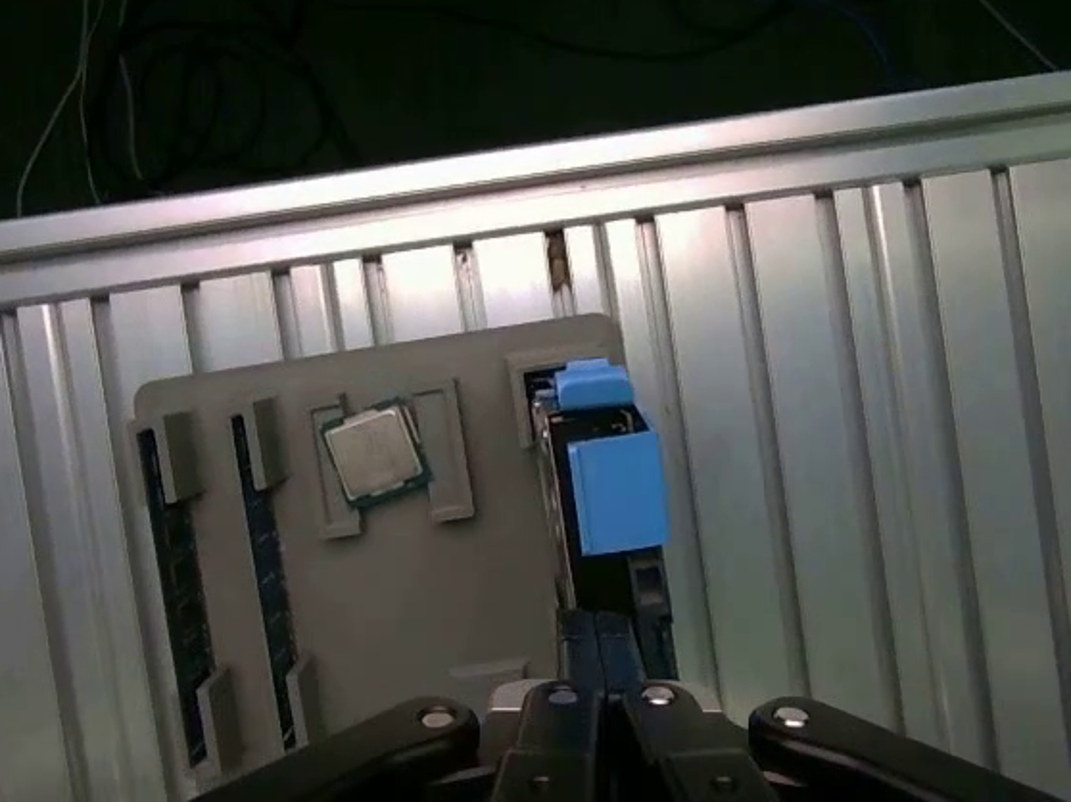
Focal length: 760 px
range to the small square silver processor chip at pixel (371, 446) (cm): 30.9
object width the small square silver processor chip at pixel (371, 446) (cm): 3.5
